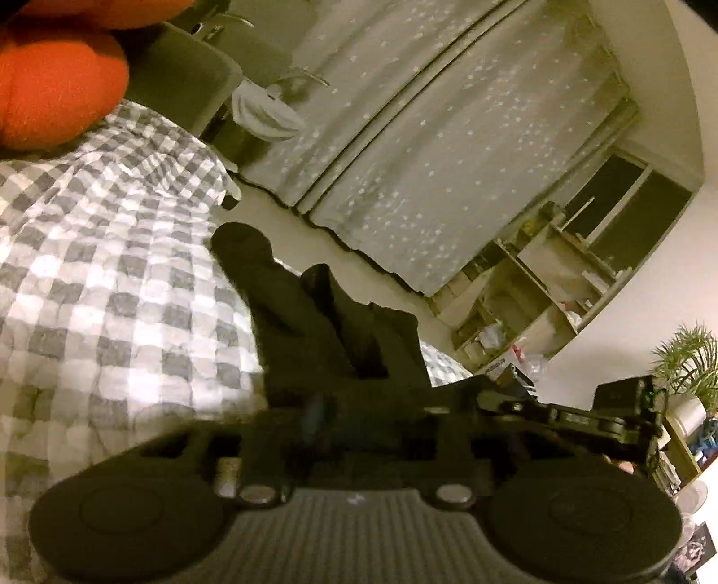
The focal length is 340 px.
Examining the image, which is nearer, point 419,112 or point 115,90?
point 115,90

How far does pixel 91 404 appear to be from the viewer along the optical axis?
0.312 feet

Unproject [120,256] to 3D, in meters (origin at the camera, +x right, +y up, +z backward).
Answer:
(-0.130, 0.034, -0.151)

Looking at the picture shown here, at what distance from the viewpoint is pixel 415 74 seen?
53.71 inches

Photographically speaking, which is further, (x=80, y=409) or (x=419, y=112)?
(x=419, y=112)

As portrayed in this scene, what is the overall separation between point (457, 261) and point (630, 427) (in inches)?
81.43

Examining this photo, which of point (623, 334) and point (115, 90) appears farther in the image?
point (623, 334)

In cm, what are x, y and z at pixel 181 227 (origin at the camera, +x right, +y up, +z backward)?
(-13.4, 6.9, -22.8)

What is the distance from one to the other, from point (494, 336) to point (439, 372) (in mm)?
1708

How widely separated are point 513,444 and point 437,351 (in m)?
0.407

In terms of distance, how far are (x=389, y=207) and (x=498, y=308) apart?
103.3 centimetres

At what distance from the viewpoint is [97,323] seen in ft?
0.386

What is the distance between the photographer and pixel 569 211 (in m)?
2.139

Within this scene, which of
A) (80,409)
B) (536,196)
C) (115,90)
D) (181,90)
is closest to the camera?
(80,409)

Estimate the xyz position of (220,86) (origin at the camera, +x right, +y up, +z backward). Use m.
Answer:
(-0.183, 0.312, -0.348)

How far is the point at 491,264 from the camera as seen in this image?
2212 millimetres

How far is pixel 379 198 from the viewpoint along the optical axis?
1.773m

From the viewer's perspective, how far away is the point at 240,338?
0.634ft

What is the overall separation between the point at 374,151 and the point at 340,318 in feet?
5.254

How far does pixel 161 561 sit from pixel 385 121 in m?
1.791

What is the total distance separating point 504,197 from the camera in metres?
1.943

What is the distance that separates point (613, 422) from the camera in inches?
8.13

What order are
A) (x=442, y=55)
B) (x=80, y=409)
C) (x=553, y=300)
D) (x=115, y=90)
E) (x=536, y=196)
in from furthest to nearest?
(x=536, y=196) → (x=553, y=300) → (x=442, y=55) → (x=115, y=90) → (x=80, y=409)
